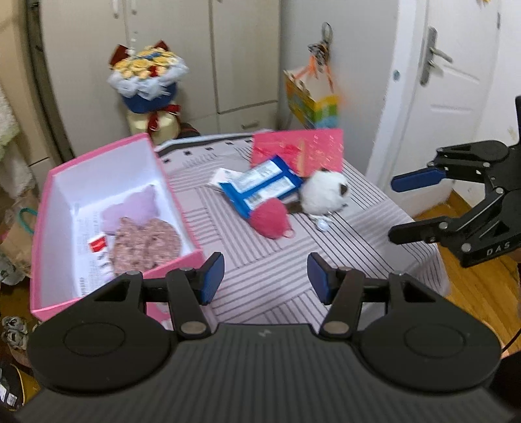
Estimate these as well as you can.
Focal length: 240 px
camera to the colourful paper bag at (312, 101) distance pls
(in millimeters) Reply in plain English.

Along the camera's viewing axis, the colourful paper bag at (312, 101) is 786 mm out.

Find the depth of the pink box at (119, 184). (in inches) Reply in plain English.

The distance from the camera to the pink box at (119, 184) is 16.1 in.

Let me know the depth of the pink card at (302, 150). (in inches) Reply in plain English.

Seen from the camera, the pink card at (302, 150) lies at a depth of 17.3 in.

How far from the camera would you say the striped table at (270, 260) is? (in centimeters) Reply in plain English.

From where the picture was taken, the striped table at (270, 260) is about 34.1 cm away.

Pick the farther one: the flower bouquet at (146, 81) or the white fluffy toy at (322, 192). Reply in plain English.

Comparing the flower bouquet at (146, 81) with the white fluffy toy at (322, 192), the object at greater depth is the flower bouquet.

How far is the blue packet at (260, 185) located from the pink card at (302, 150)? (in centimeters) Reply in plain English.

Taking depth into account, the blue packet at (260, 185) and the pink card at (302, 150) are 10.7 cm apart.

